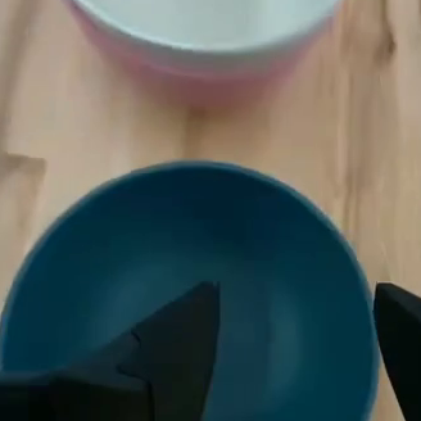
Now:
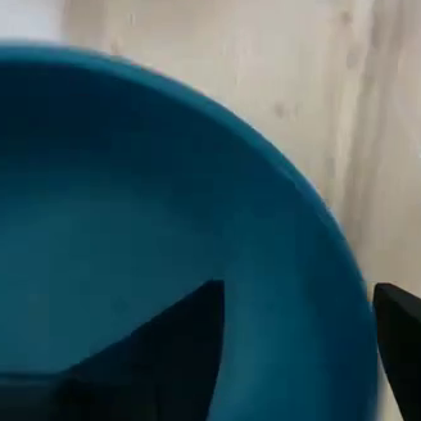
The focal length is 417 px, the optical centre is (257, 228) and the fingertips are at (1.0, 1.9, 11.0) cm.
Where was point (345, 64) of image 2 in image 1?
[333, 195]
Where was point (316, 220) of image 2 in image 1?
[330, 237]
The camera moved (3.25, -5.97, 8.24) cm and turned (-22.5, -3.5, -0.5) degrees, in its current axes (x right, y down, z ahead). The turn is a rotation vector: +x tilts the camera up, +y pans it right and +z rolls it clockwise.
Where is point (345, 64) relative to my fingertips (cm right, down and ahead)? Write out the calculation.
In image 1: (333, 195)
Lens distortion: small
Without the rotation = (333, 195) rotated by (22.5, 3.5, 0.5) degrees = (372, 14)
Parallax in y = 14 - 64 = -50 px
Pixels from centre = 14 - 228 = -214 px
Depth = (focal length * move down - pixels from centre * move ahead) / parallax = (417 * (-5.97) - (-214) * 8.24) / (-50) = (-2489.49 - (-1763.36)) / (-50) = -726.13 / (-50) = 14.5 cm
Right of the camera = (x - centre x) * depth / focal length = (345 - 257) * 14.5 / 417 = 3.1 cm
Down from the camera = (y - centre y) * depth / focal length = (64 - 228) * 14.5 / 417 = -5.7 cm
Offset = (right, down, depth) - fingertips = (3.1, -5.7, 14.5) - (1.0, 1.9, 11.0) = (2.1, -7.6, 3.5) cm
Between the fingers? no
